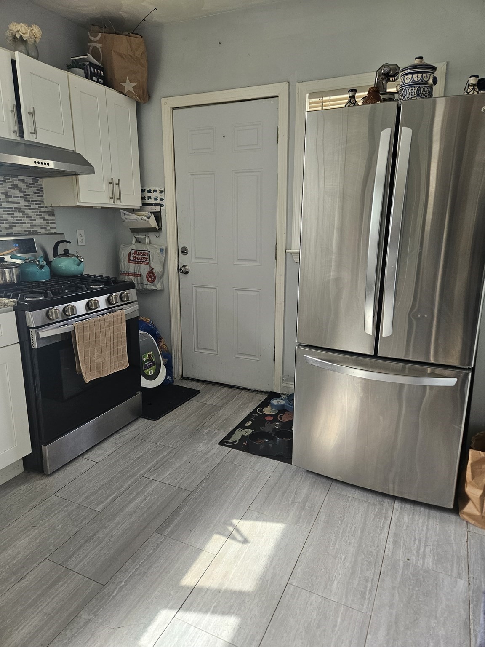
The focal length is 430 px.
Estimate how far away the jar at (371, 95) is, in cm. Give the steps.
Edge pixels: (361, 100), (381, 100)
Actual span ≈ 8.7 cm
Span in pixels = 381 − 361 = 20 px
Depth = focal length × actual span ÷ span in pixels = 430 × 8.7 ÷ 20 = 187.0 cm
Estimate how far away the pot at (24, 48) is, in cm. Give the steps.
Edge pixels: (13, 44), (38, 54)
Actual span ≈ 15.8 cm
Span in pixels = √((38 − 13)² + (54 − 44)²) = 27 px
Depth = focal length × actual span ÷ span in pixels = 430 × 15.8 ÷ 27 = 251.6 cm
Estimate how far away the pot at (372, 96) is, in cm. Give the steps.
Edge pixels: (361, 100), (381, 100)
Actual span ≈ 8.7 cm
Span in pixels = 381 − 361 = 20 px
Depth = focal length × actual span ÷ span in pixels = 430 × 8.7 ÷ 20 = 187.0 cm
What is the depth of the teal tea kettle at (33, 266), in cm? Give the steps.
Edge pixels: (10, 256), (50, 278)
Actual span ≈ 26.9 cm
Span in pixels = √((50 − 10)² + (278 − 256)²) = 46 px
Depth = focal length × actual span ÷ span in pixels = 430 × 26.9 ÷ 46 = 251.5 cm
